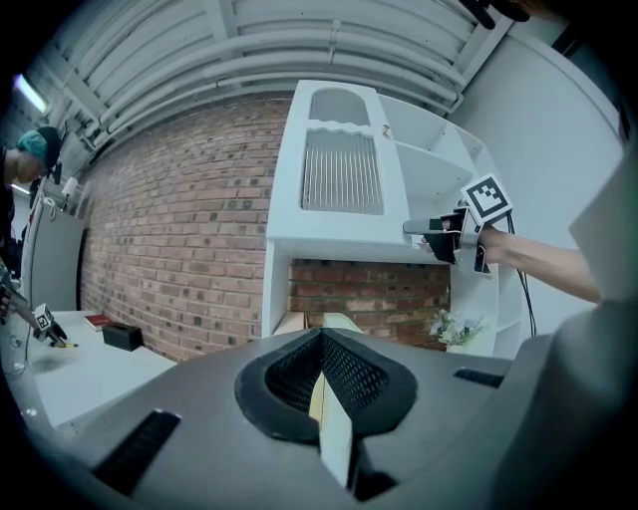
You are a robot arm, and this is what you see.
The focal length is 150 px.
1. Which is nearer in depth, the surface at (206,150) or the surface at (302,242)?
the surface at (302,242)
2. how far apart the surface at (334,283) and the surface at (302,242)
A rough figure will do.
0.33 m
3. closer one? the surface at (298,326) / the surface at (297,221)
the surface at (297,221)
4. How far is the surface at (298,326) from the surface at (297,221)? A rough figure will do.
0.24 m
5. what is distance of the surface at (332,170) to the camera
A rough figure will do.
0.32 m
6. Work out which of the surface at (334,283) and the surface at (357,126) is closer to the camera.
the surface at (357,126)
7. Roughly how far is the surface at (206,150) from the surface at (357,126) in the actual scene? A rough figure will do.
0.86 m
